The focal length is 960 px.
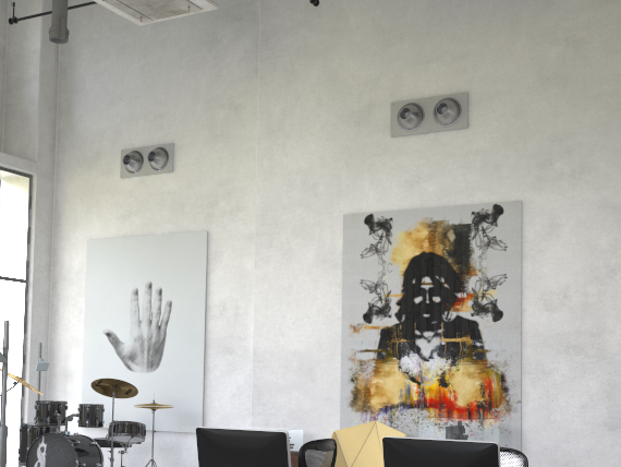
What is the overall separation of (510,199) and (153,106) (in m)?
6.14

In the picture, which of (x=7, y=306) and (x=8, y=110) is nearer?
(x=8, y=110)

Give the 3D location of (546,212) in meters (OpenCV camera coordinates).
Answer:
(2.79, -0.24, 11.65)

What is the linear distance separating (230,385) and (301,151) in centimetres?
353

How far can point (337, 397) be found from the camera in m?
12.5

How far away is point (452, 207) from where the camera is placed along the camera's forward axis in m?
12.2

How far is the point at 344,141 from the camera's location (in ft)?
42.8

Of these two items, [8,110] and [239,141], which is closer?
[239,141]

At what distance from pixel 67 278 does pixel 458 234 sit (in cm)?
681

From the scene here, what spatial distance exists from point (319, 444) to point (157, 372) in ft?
25.8

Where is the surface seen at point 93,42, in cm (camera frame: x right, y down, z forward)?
(-361, -316, 1598)

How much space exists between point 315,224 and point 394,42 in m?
2.59

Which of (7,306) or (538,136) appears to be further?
(7,306)

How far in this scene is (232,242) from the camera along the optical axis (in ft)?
46.4

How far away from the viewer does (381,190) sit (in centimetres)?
1268

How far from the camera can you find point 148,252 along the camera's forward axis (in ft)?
48.6

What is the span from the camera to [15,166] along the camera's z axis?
15154 millimetres

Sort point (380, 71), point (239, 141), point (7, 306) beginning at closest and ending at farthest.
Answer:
point (380, 71) → point (239, 141) → point (7, 306)

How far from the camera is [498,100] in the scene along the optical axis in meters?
12.1

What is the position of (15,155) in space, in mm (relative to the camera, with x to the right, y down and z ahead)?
(-4921, -1305, 15843)

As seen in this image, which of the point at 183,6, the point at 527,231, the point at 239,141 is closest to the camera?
the point at 183,6

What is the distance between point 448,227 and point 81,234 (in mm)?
6425

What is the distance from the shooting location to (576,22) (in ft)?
38.9
